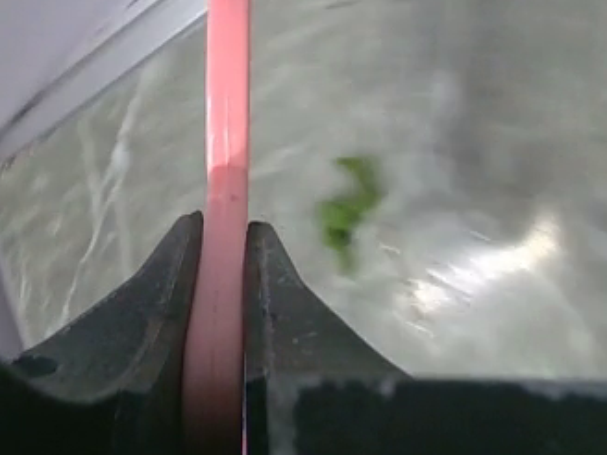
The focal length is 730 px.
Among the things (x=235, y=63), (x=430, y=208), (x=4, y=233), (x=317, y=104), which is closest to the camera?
(x=235, y=63)

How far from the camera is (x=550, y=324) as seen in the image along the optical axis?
36.6 centimetres

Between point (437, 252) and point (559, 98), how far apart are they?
9.9 centimetres

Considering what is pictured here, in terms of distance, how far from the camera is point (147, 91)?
469 mm

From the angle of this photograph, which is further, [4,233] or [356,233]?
[4,233]

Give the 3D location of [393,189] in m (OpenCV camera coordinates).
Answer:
(0.048, -0.021, 0.397)

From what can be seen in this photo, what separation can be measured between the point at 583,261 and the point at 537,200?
3.6 cm

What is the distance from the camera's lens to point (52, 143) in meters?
0.510

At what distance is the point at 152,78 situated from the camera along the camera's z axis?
0.467 m

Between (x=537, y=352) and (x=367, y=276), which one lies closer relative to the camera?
(x=537, y=352)

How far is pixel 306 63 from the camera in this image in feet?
1.364

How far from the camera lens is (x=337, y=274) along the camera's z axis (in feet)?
1.362

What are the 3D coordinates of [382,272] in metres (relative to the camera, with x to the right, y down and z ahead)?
(0.042, 0.024, 0.403)

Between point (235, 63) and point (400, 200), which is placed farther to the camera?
point (400, 200)

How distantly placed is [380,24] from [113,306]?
0.333 m

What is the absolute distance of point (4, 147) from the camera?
0.539m

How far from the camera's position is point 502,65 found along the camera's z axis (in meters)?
0.367

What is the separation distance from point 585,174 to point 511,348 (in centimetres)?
9.3

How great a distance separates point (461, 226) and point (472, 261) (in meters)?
0.019

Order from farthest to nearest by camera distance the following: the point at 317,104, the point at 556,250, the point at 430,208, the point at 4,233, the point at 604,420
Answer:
the point at 4,233 > the point at 317,104 > the point at 430,208 > the point at 556,250 > the point at 604,420

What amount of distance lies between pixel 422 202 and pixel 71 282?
260mm

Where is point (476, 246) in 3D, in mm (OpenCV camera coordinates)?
(88, 9, 379)

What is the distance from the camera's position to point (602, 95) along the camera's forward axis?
0.347 meters
